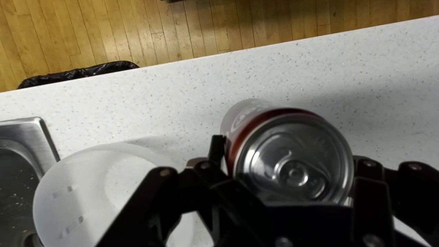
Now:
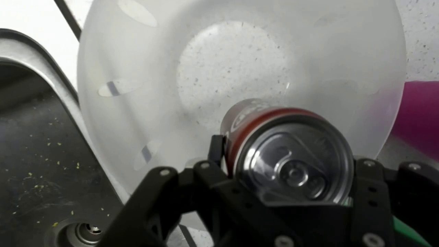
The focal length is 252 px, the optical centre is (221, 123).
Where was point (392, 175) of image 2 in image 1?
on the gripper
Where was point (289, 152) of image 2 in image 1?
moved
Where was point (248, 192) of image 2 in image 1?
on the gripper
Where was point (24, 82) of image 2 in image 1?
[5, 157]
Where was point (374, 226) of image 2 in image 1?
on the gripper
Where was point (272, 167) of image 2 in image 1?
moved
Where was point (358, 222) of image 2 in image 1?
on the gripper
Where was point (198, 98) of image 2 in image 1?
[105, 186]
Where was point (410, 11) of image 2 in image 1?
hidden
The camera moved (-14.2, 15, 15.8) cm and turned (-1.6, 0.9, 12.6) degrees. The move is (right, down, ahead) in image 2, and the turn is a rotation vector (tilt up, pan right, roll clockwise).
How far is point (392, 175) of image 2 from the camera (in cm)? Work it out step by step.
Same point in image 1: it moves with the camera, so can't triangulate
Estimated depth: about 11.8 cm
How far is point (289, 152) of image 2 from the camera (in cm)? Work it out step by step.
Same point in image 1: it moved, so can't triangulate
Estimated depth: about 11.6 cm
